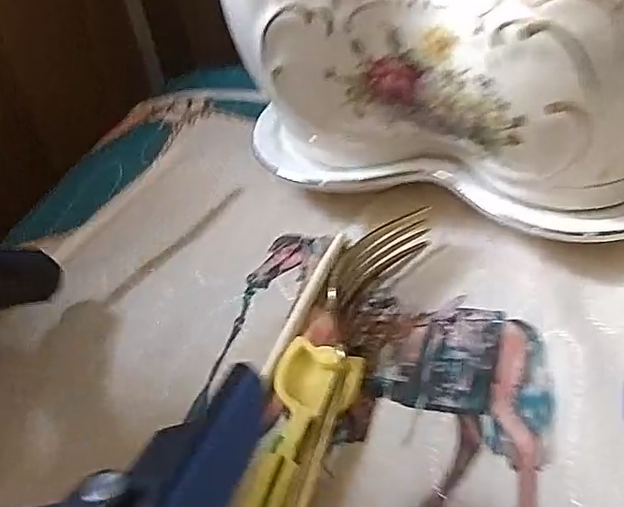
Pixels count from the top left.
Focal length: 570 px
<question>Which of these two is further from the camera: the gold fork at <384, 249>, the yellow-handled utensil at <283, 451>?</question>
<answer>gold fork</answer>
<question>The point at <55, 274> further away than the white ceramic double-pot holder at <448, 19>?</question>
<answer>Yes</answer>
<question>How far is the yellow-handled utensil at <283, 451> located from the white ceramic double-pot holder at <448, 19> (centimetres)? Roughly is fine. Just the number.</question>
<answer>13</answer>
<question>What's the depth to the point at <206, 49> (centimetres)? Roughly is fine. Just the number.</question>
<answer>55</answer>
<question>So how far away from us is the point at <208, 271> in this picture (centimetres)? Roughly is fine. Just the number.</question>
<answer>23</answer>
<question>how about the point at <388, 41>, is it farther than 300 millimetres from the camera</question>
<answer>No</answer>
